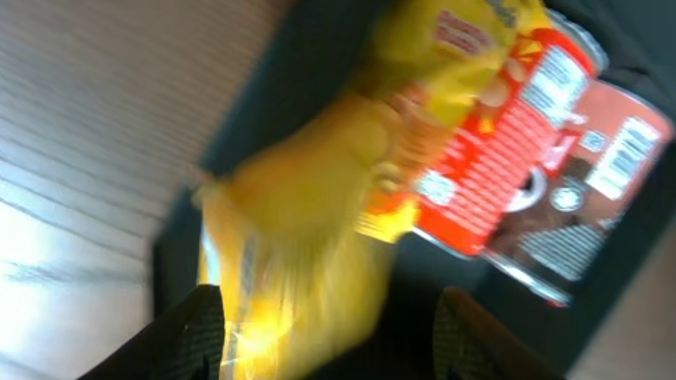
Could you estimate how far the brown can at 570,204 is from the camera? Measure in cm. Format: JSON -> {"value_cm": 20.7}
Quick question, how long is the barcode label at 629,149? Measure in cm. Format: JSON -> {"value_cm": 3.7}
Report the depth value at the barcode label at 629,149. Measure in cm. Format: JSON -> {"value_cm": 20.5}
